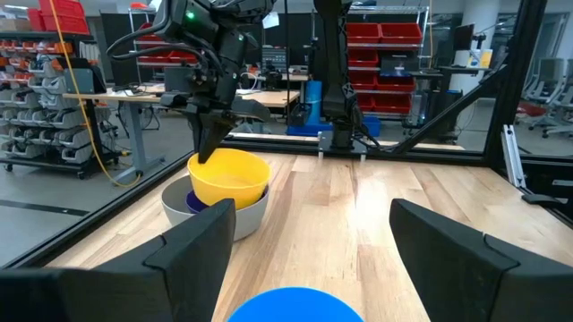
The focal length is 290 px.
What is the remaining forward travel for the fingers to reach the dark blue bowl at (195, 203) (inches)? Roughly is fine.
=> around 11 inches
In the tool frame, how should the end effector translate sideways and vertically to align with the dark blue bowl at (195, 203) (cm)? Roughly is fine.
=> 14 centimeters to the left and 14 centimeters down
